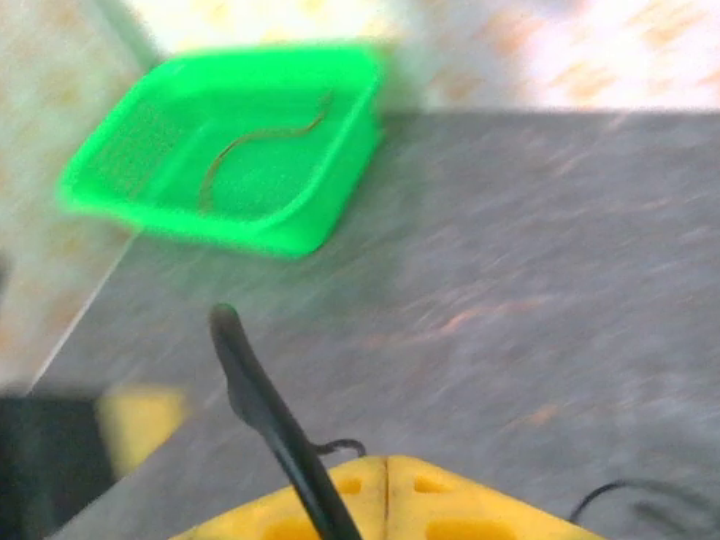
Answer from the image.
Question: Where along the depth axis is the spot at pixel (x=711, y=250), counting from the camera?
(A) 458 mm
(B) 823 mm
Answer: A

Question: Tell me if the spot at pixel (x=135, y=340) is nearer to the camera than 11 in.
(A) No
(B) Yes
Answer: A

